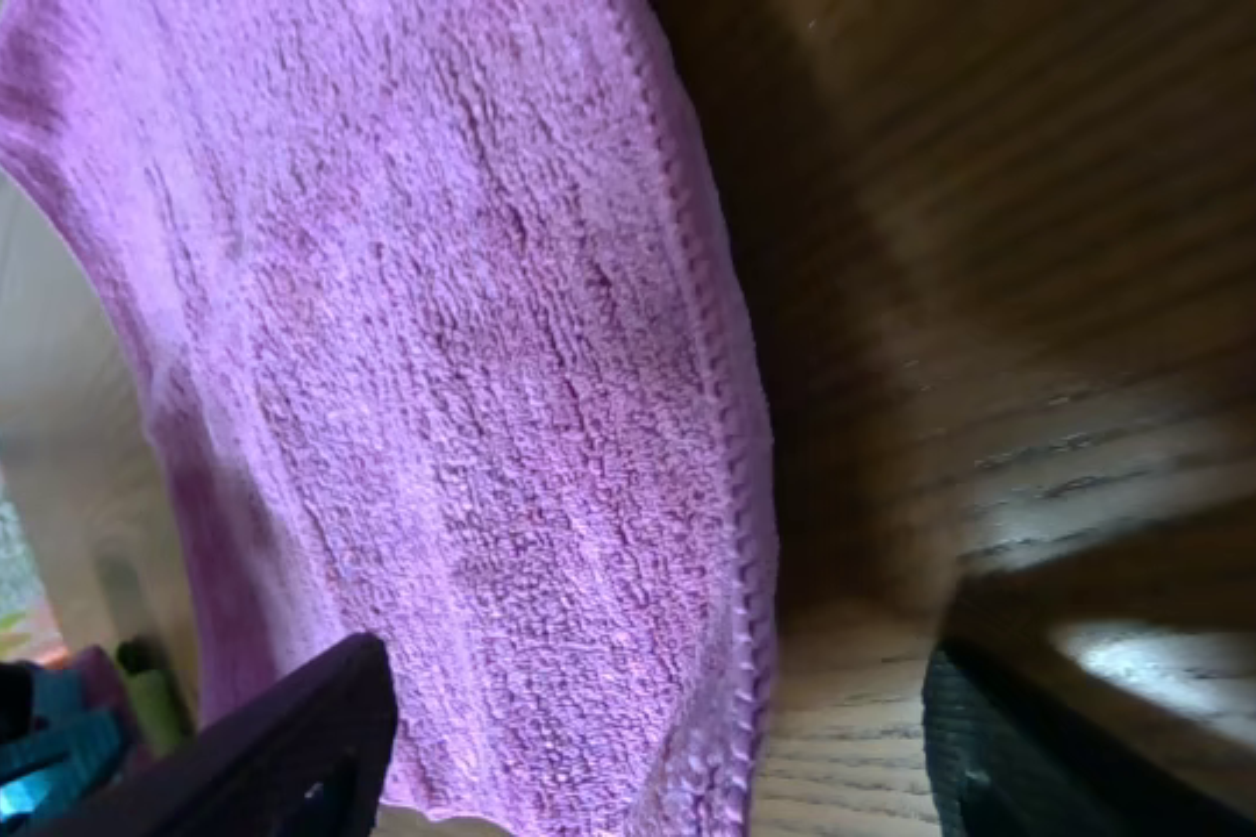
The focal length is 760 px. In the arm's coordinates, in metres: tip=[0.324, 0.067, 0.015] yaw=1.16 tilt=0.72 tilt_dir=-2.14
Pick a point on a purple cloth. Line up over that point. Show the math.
Purple cloth: pixel (370, 189)
Going straight down, the gripper lands at: (746, 620)
Gap right in the image ≈ -0.095 m
Gap up in the image ≈ 0.059 m
Image right, in the arm's axes = (cos(yaw), sin(yaw)) = (cos(1.16), sin(1.16)) = (0.399, 0.917)
Image up, in the arm's axes = (-sin(yaw), cos(yaw)) = (-0.917, 0.399)
Move = gap right × image right + gap up × image up = -0.095 × (0.399, 0.917) + 0.059 × (-0.917, 0.399) = (-0.092, -0.064) m
Goal = tip + move = (0.324, 0.067) + (-0.092, -0.064) = (0.232, 0.003) m
Length of the move = √((-0.092)² + (-0.064)²) = 0.112 m
Lined up before the move (within 0.02 m)? 0.112 ≥ 0.02, so no
